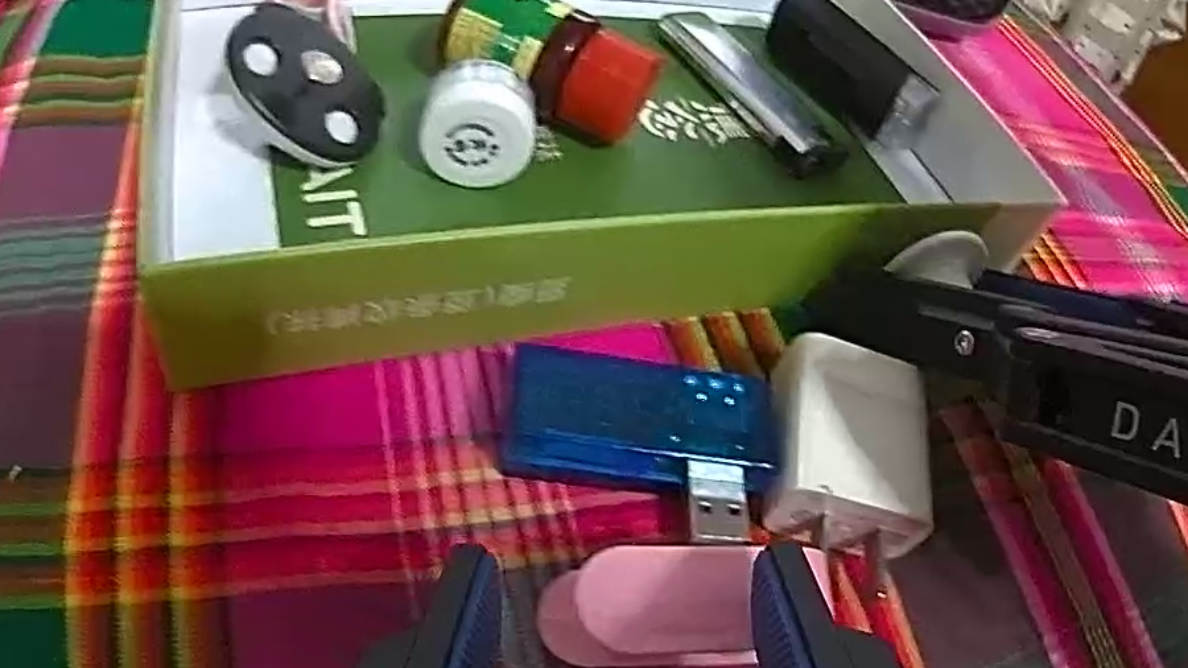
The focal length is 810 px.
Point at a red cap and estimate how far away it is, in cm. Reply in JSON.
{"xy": [610, 81], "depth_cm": 20.0}
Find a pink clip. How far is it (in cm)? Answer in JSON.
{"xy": [639, 605], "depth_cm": 12.7}
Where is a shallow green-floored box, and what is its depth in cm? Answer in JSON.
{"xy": [265, 266], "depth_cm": 12.5}
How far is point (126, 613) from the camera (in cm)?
11.4
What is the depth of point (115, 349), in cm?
14.3
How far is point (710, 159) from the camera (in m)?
0.230
